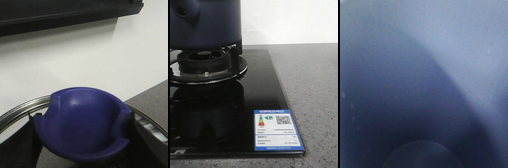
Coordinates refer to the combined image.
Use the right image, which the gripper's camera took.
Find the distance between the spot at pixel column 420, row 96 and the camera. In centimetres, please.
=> 13.1
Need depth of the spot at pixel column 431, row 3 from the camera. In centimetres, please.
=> 9.8
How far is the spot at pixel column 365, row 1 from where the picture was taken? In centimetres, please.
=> 8.9
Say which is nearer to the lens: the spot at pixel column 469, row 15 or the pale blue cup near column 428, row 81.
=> spot at pixel column 469, row 15
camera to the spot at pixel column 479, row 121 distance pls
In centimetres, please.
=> 11.7
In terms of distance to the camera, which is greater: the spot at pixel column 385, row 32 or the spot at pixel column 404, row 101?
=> spot at pixel column 404, row 101
